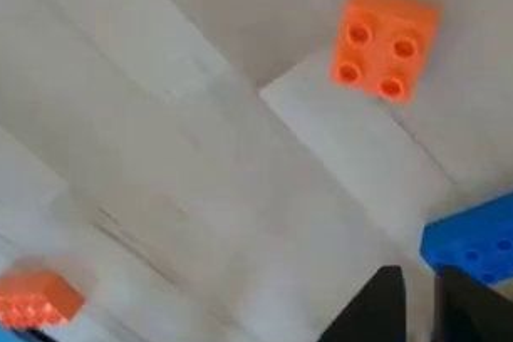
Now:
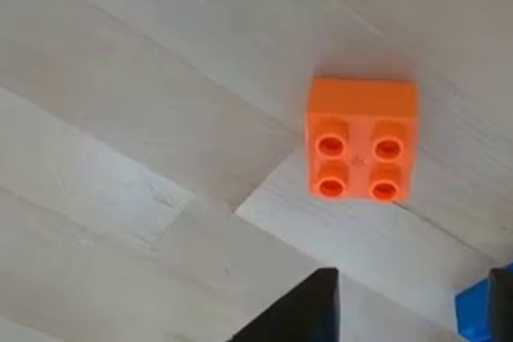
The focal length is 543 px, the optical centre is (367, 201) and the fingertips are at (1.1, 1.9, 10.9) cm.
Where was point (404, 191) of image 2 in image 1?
[406, 96]
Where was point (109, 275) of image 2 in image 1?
[131, 127]
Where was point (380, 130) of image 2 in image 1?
[402, 31]
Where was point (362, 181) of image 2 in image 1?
[375, 73]
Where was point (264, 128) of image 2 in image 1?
[307, 17]
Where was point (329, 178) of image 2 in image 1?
[348, 63]
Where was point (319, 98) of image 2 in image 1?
out of view
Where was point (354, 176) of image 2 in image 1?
[369, 67]
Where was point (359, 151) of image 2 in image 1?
[380, 45]
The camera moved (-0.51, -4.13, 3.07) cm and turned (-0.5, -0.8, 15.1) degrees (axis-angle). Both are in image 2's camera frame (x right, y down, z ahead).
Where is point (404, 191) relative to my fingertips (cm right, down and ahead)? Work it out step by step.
In image 1: (406, 96)
Lens distortion: small
With the camera's turn undone = (406, 96) rotated by (0.5, 0.8, -15.1) degrees = (384, 83)
Disparity in y = 83 - 191 = -108 px
Pixels from centre = 83 - 201 = -118 px
Depth = (focal length * move down - pixels from centre * move ahead) / disparity = (543 * (-4.13) - (-118) * 3.07) / (-108) = (-2242.59 - (-362.26)) / (-108) = -1880.33 / (-108) = 17.4 cm
Right of the camera = (x - centre x) * depth / focal length = (404 - 367) * 17.4 / 543 = 1.2 cm
Down from the camera = (y - centre y) * depth / focal length = (191 - 201) * 17.4 / 543 = -0.3 cm
Offset = (right, down, depth) - fingertips = (1.2, -0.3, 17.4) - (1.1, 1.9, 10.9) = (0.1, -2.2, 6.5) cm
Between the fingers? no
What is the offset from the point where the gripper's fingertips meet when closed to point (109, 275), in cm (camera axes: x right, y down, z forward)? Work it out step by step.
In image 1: (131, 127)
Lens distortion: small
With the camera's turn undone = (131, 127) rotated by (0.5, 0.8, -15.1) degrees = (128, 185)
Disparity in y = 185 - 275 = -90 px
Pixels from centre = 185 - 201 = -16 px
Depth = (focal length * move down - pixels from centre * move ahead) / disparity = (543 * (-4.13) - (-16) * 3.07) / (-90) = (-2242.59 - (-49.12)) / (-90) = -2193.47 / (-90) = 24.4 cm
Right of the camera = (x - centre x) * depth / focal length = (109 - 367) * 24.4 / 543 = -11.6 cm
Down from the camera = (y - centre y) * depth / focal length = (275 - 201) * 24.4 / 543 = 3.3 cm
Offset = (right, down, depth) - fingertips = (-11.6, 3.3, 24.4) - (1.1, 1.9, 10.9) = (-12.7, 1.4, 13.5) cm
Between the fingers? no
